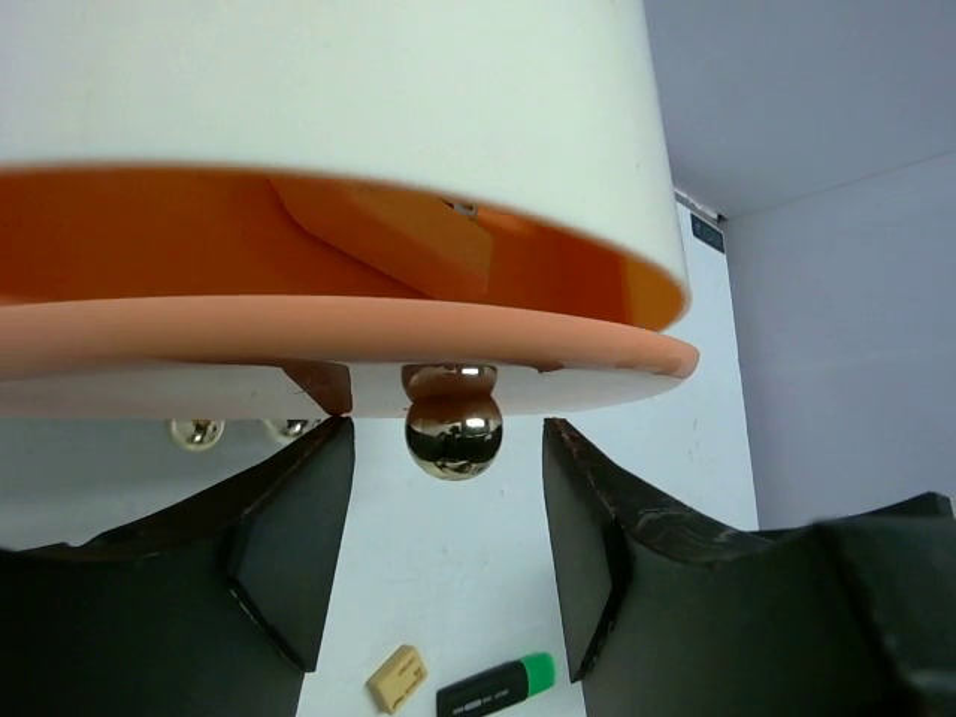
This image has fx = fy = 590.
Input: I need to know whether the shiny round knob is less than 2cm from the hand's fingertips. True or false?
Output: false
